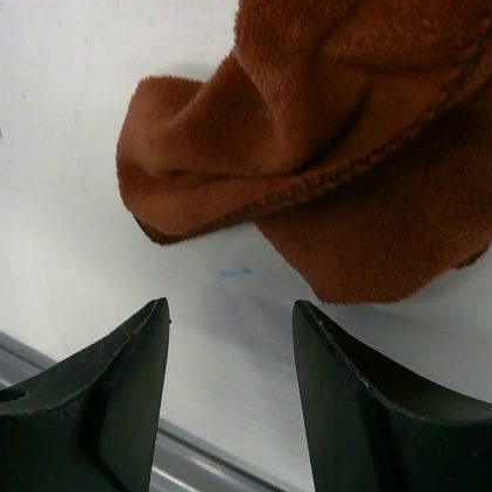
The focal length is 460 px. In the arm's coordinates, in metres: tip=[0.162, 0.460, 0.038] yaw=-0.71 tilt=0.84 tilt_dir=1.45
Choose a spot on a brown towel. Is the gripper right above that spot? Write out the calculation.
Brown towel: at (389, 117)
Spot straight below the gripper: (267, 294)
Error right in the image ≈ 0.048 m
Error up in the image ≈ 0.059 m
Image right, in the arm's axes = (cos(yaw), sin(yaw)) = (cos(-0.71), sin(-0.71)) = (0.758, -0.652)
Image up, in the arm's axes = (-sin(yaw), cos(yaw)) = (0.652, 0.758)
Move = error right × image right + error up × image up = 0.048 × (0.758, -0.652) + 0.059 × (0.652, 0.758) = (0.075, 0.013) m
Target = tip + move = (0.162, 0.460) + (0.075, 0.013) = (0.237, 0.473) m
Distance to move = √(0.075² + 0.013²) = 0.076 m
Lined up (within 0.02 m)? 0.076 ≥ 0.02, so no
